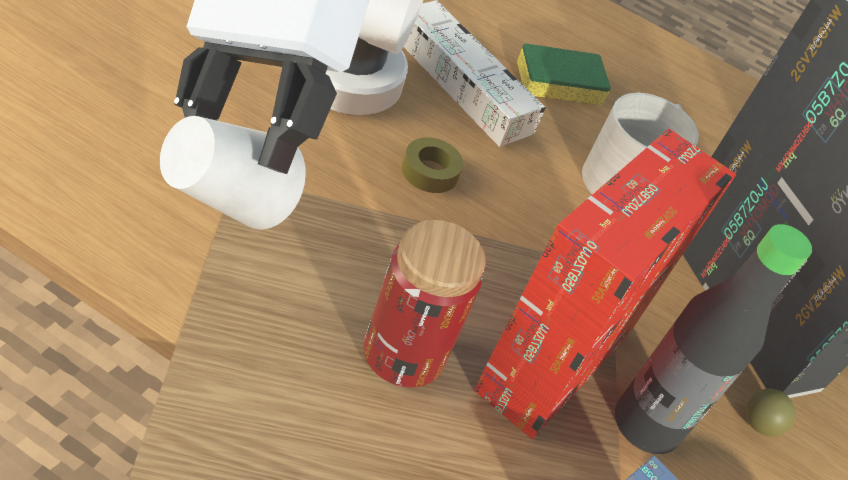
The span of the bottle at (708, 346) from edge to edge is 0.06m.
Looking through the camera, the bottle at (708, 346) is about 0.68m away.
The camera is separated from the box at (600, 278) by 0.63m.
